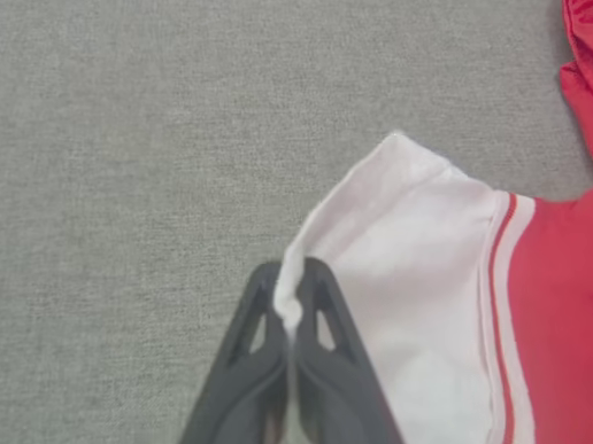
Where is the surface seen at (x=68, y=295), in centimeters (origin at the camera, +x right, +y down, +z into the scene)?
(-8.5, 2.8, 21.2)

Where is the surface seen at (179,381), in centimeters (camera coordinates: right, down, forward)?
(-4.1, 5.6, 19.6)

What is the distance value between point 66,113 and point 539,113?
22.8 cm

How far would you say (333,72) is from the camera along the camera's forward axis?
0.287 metres

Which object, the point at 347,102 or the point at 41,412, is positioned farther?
the point at 347,102

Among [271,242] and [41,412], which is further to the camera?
[271,242]

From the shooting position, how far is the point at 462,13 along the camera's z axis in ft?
1.071

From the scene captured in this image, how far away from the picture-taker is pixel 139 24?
30.5 centimetres

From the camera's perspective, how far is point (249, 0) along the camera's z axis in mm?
323

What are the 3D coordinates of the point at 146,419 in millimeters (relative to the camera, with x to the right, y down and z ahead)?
(-51, 67, 189)

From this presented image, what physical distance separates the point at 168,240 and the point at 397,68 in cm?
15.0

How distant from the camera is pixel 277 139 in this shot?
0.848ft

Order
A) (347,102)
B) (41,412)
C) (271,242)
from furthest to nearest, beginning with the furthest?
(347,102), (271,242), (41,412)

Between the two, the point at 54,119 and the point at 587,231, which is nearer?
the point at 587,231

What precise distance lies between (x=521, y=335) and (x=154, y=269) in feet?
0.452

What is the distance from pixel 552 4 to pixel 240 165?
231mm

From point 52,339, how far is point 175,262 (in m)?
0.051

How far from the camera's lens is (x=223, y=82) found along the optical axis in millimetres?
280

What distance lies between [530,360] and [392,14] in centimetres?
21.4

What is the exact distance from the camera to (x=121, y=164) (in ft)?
0.808

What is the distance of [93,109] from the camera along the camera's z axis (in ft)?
0.871

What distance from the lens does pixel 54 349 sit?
0.658ft

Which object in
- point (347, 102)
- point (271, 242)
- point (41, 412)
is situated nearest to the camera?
point (41, 412)
